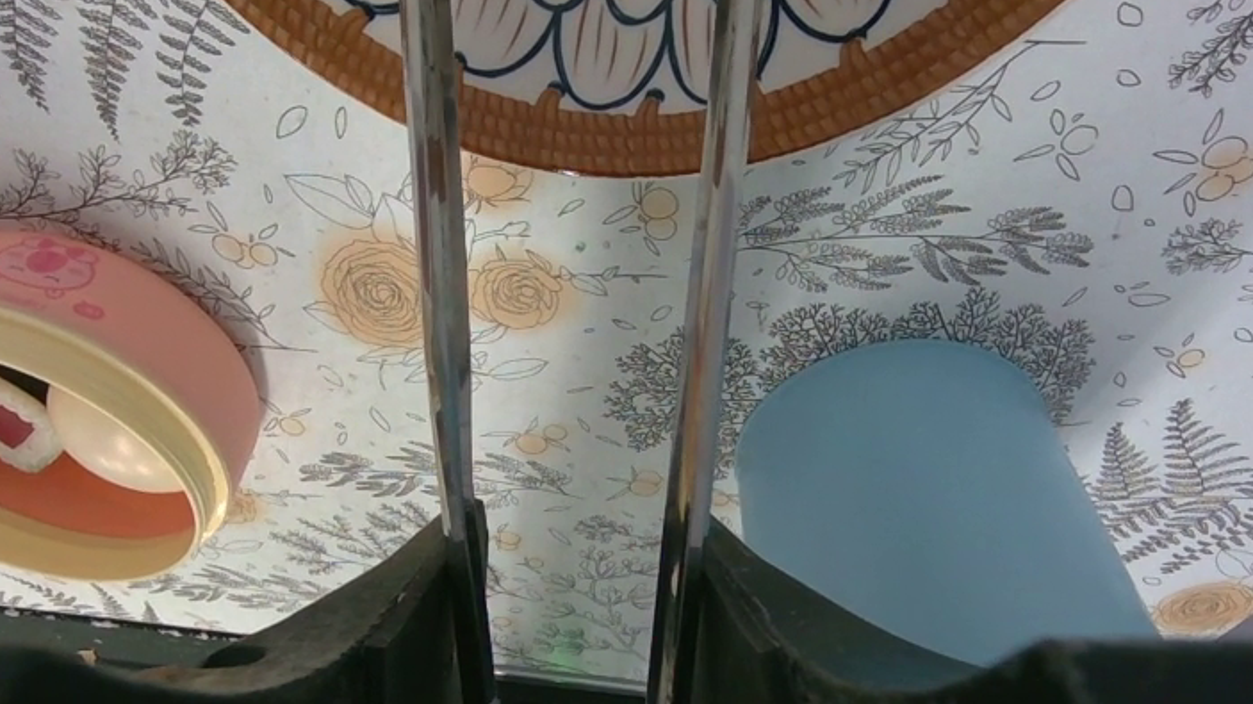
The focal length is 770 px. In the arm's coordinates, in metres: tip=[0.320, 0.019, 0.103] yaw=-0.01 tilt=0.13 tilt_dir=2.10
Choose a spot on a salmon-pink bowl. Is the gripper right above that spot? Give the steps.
Salmon-pink bowl: at (34, 302)
Going straight down, the gripper lands at: (600, 239)
Error right in the image: about -0.149 m
Error up in the image: about 0.000 m
Image right, in the arm's axes = (cos(yaw), sin(yaw)) = (cos(-0.01), sin(-0.01)) = (1.000, -0.010)
Image up, in the arm's axes = (-sin(yaw), cos(yaw)) = (0.010, 1.000)
Move = error right * image right + error up * image up = -0.149 * (1.000, -0.010) + 0.000 * (0.010, 1.000) = (-0.149, 0.001) m
Goal = tip + move = (0.320, 0.019) + (-0.149, 0.001) = (0.171, 0.020) m
Length of the move = sqrt((-0.149)^2 + 0.001^2) = 0.149 m
Lined up (within 0.02 m)? 0.149 >= 0.02, so no
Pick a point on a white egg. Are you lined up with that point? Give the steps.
White egg: at (97, 439)
Going straight down, the gripper lands at: (600, 239)
Error right in the image: about -0.148 m
Error up in the image: about -0.044 m
Image right, in the arm's axes = (cos(yaw), sin(yaw)) = (cos(-0.01), sin(-0.01)) = (1.000, -0.010)
Image up, in the arm's axes = (-sin(yaw), cos(yaw)) = (0.010, 1.000)
Move = error right * image right + error up * image up = -0.148 * (1.000, -0.010) + (-0.044) * (0.010, 1.000) = (-0.148, -0.043) m
Goal = tip + move = (0.320, 0.019) + (-0.148, -0.043) = (0.172, -0.024) m
Length of the move = sqrt((-0.148)^2 + (-0.043)^2) = 0.154 m
Lined up (within 0.02 m)? 0.154 >= 0.02, so no
